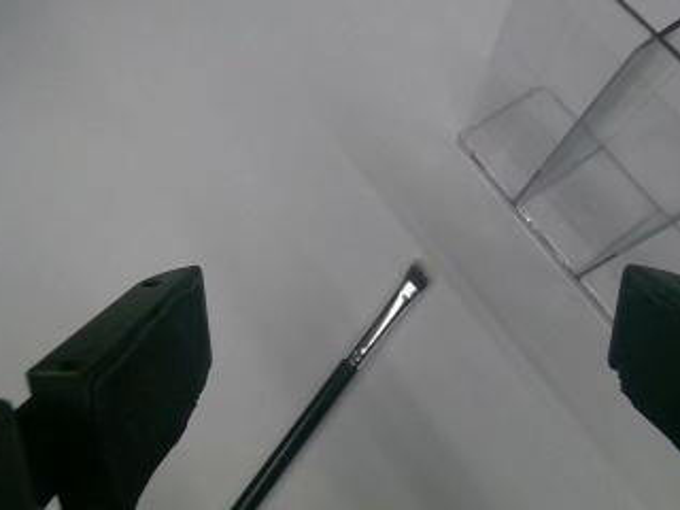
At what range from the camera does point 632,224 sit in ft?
0.481

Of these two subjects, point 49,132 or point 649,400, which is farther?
point 49,132

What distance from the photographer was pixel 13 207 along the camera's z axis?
207 millimetres

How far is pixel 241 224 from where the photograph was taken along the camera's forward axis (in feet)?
0.670

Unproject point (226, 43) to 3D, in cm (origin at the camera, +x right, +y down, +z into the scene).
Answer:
(-5.7, -10.6, 23.5)

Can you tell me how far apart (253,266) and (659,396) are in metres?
0.153

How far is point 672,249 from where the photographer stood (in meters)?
0.137

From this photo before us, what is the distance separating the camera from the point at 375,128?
0.219 metres

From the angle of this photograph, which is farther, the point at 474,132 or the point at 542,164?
the point at 474,132

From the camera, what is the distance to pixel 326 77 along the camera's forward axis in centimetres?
22.9

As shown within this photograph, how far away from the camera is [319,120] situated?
0.725 feet

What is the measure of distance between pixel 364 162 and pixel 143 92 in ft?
0.366

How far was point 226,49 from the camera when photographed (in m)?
0.234

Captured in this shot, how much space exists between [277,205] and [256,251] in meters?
0.023

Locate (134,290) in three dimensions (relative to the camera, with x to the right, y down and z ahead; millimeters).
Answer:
(-37, 6, 85)

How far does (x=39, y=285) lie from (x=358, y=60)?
0.176 metres

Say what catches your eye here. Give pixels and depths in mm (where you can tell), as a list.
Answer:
- clear organizer (649, 139)
- makeup brush (343, 383): 182 mm
